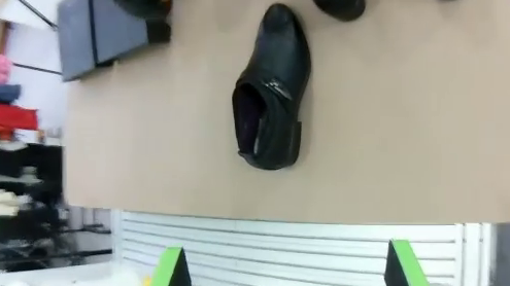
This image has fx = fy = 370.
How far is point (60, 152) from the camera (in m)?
2.06
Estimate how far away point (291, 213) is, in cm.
58.5
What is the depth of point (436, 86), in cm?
47.1
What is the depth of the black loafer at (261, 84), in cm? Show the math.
Physical span ≈ 10.1 cm
Edges: (237, 81), (303, 91)
Apparent span = √((303 - 237)² + (91 - 81)²) = 67 px
Distance from the camera = focal length × physical span / apparent span = 370 × 10.1 / 67 = 55.8 cm
